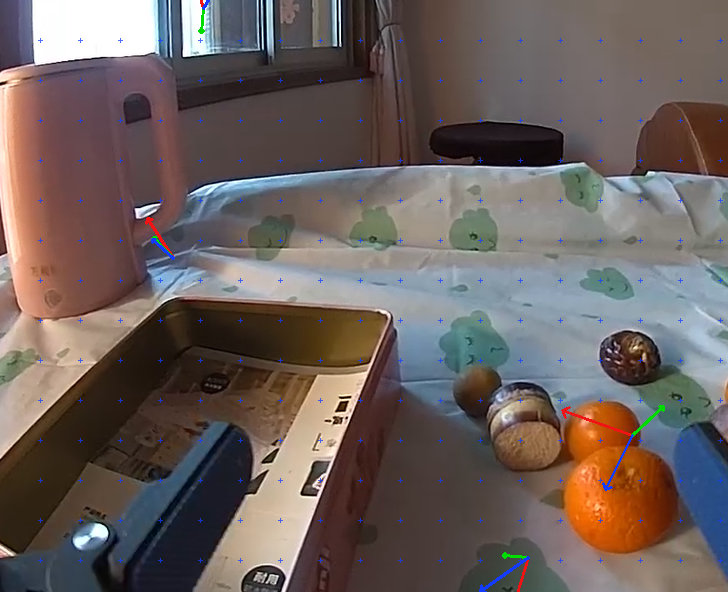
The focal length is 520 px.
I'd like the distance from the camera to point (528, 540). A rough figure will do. 7 inches
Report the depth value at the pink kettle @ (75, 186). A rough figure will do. 15 inches
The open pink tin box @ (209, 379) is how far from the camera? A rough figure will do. 12 inches
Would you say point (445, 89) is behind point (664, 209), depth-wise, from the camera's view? yep
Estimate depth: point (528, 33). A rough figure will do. 87 inches
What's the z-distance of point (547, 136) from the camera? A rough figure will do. 79 inches
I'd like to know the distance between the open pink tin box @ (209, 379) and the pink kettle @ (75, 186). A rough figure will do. 9 inches
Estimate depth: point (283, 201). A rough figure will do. 19 inches
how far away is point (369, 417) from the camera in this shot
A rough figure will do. 9 inches
